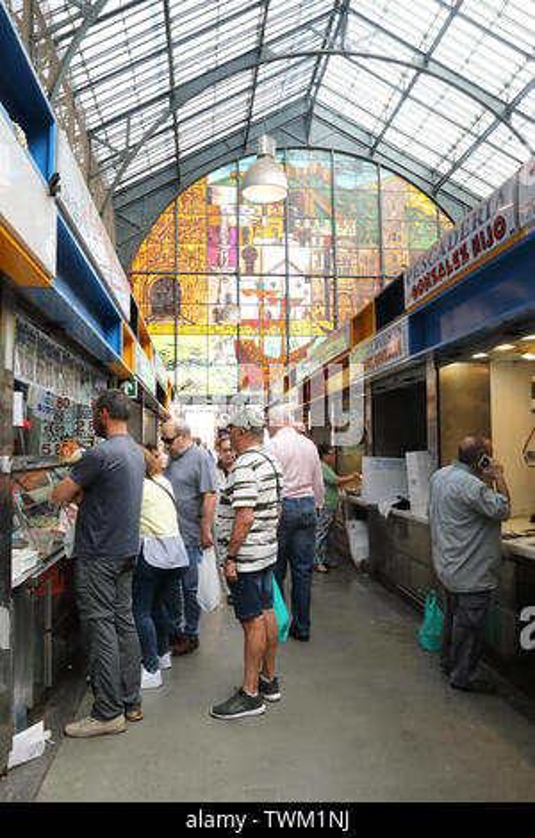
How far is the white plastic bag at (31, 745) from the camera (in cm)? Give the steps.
Endpoints: (8, 755), (51, 732)
True size ≈ 22.0 cm
Apparent size = √((51 - 8)² + (755 - 732)²) = 49 px
Focal length ≈ 600 px
Depth = focal length · true size / apparent size = 600 · 22.0 / 49 = 269.4 cm
